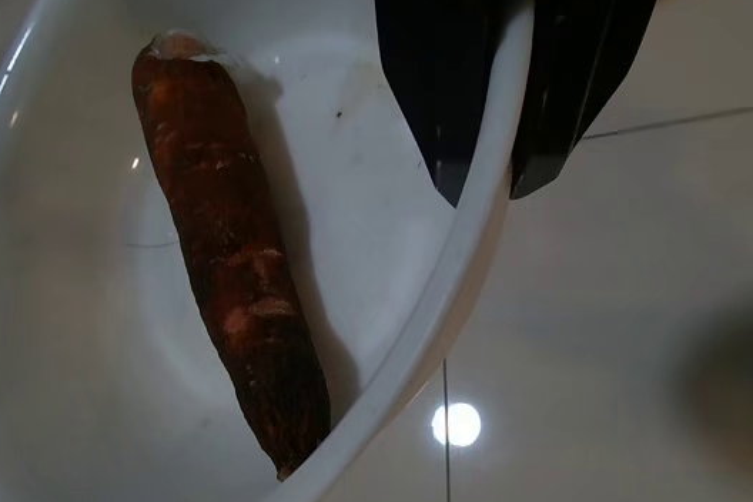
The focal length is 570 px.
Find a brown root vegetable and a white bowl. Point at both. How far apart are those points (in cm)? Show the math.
Brown root vegetable: pixel (236, 267), depth ≈ 11.7 cm
White bowl: pixel (106, 495), depth ≈ 12.7 cm
Difference in the image plane ≈ 6.1 cm
Depth difference = 12.7 − 11.7 = 1.0 cm
Total distance = √(difference in the image plane² + depth difference²) = √(6.1² + 1.0²) = 6.2 cm
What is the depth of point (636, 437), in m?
0.56
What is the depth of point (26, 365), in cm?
15.1
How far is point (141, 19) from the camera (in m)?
0.16
